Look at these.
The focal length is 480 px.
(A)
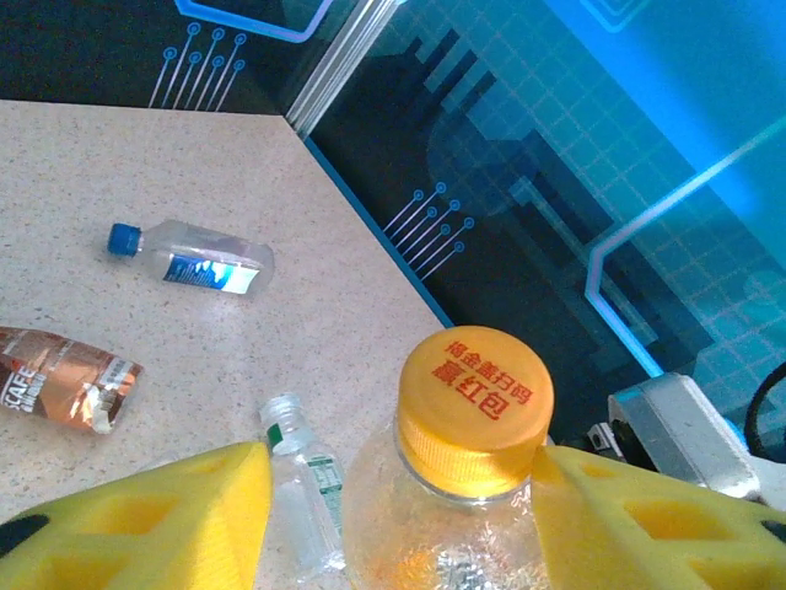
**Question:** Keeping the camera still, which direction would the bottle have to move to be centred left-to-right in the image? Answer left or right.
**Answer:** Right

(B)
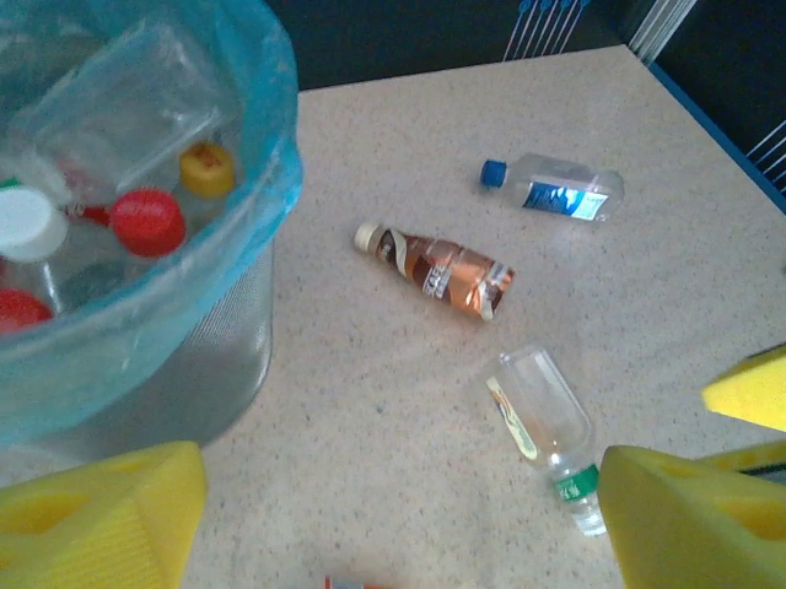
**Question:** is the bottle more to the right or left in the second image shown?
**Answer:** Right

